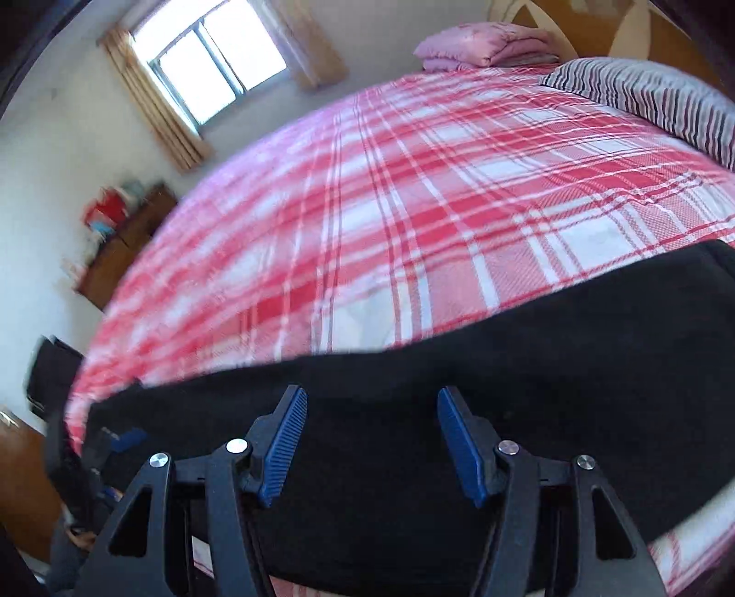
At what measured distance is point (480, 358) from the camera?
0.409 feet

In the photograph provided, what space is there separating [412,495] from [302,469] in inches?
2.45

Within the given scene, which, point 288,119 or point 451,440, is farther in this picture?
point 288,119

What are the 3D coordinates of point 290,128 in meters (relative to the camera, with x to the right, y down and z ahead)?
(-0.349, -0.821, 1.000)

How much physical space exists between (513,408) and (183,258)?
0.63 m

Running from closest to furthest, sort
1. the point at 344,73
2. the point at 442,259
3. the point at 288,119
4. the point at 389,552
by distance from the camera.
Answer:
the point at 389,552
the point at 442,259
the point at 344,73
the point at 288,119

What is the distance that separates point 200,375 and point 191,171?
104.25 inches

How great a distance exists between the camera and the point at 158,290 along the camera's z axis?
0.47 meters

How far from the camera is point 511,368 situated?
114 mm

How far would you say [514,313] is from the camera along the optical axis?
5.13 inches

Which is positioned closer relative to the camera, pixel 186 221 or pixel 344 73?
pixel 186 221

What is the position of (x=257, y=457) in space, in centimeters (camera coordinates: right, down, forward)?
(-3.2, 4.1, 7.0)

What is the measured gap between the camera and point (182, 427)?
0.693 ft

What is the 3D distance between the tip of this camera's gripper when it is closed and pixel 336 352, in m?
0.05

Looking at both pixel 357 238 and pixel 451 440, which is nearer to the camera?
pixel 451 440

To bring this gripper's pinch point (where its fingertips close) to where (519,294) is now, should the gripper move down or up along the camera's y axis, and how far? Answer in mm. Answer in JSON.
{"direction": "up", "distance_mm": 48}

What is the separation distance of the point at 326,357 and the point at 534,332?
12.0cm

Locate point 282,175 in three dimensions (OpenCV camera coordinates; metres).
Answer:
(-0.186, -0.299, 0.525)

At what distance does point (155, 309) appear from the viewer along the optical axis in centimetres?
42.5

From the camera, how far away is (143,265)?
0.71 m

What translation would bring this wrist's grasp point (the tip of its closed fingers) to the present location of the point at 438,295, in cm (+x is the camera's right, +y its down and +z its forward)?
(3.9, -4.9, 3.4)

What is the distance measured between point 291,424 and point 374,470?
5.0 cm

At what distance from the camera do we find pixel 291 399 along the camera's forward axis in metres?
0.10

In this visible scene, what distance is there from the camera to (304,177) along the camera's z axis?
0.45 metres

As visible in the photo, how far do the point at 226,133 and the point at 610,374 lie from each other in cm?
263.8

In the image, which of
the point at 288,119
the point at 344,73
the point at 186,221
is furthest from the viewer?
the point at 288,119

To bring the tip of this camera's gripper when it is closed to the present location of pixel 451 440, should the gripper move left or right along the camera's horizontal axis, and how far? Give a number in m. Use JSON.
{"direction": "right", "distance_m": 0.028}
